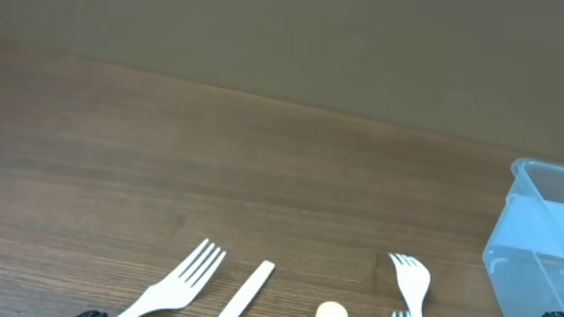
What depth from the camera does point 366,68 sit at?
0.578 metres

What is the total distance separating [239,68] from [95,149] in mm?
226

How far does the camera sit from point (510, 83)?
56.5 cm

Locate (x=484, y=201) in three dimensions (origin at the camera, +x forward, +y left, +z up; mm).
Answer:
(484, -229, -49)

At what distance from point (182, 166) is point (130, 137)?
2.72 inches

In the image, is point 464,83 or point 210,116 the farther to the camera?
point 464,83

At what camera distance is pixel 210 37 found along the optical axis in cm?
57.9

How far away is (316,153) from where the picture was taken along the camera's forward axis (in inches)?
19.98

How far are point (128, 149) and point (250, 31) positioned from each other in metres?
0.221

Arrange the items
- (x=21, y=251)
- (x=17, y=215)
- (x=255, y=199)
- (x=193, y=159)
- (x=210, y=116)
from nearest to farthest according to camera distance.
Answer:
(x=21, y=251), (x=17, y=215), (x=255, y=199), (x=193, y=159), (x=210, y=116)

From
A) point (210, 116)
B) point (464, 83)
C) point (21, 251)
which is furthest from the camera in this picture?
point (464, 83)

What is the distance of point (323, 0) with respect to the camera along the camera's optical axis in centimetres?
54.0

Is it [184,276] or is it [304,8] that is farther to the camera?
[304,8]

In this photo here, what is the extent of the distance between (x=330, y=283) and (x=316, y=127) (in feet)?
0.856

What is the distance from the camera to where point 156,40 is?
58.8cm

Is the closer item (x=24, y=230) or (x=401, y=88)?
(x=24, y=230)

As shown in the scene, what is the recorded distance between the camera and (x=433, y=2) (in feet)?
1.723

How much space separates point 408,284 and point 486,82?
13.63 inches

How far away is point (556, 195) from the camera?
361 mm

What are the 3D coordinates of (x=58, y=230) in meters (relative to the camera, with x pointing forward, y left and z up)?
(0.341, 0.161, -0.053)

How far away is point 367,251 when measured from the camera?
14.88 inches

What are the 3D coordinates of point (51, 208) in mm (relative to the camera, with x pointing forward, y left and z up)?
(360, 175, -39)

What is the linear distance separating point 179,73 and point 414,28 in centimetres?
30.6
